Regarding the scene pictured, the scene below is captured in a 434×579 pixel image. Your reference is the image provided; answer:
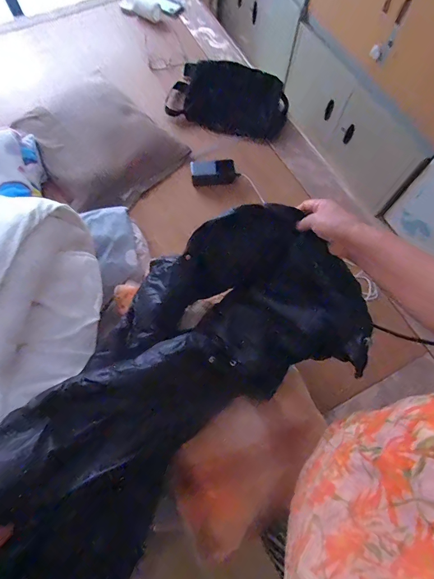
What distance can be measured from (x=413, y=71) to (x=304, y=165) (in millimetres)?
628

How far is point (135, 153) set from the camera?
0.994 m

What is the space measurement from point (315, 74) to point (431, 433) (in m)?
1.671

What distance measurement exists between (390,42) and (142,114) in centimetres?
93.8

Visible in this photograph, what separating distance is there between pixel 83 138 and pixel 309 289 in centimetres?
81.7

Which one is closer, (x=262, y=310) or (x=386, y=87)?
(x=262, y=310)

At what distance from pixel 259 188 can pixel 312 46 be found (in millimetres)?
892

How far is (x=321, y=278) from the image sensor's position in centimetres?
52.0

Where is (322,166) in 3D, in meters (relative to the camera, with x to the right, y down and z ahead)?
(0.324, -0.377, 1.011)

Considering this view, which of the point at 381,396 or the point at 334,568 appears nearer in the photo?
the point at 334,568

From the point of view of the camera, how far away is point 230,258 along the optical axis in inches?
22.44

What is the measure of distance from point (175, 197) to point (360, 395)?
0.759m

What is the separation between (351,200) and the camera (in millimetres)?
1034

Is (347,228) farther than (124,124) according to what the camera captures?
No

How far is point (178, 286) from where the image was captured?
0.598m

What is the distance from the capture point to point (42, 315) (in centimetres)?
62.5

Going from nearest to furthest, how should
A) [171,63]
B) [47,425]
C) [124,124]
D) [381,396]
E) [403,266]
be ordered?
[403,266] → [47,425] → [381,396] → [124,124] → [171,63]

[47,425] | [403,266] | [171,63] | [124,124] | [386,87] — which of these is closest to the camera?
[403,266]

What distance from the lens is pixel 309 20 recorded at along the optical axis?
1416 mm

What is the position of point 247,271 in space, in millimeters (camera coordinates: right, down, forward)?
(53, -31, 566)

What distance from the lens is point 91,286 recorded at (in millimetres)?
703

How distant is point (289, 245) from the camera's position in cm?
52.7

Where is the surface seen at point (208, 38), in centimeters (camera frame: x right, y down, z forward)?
(-3.2, -93.7, 122.6)
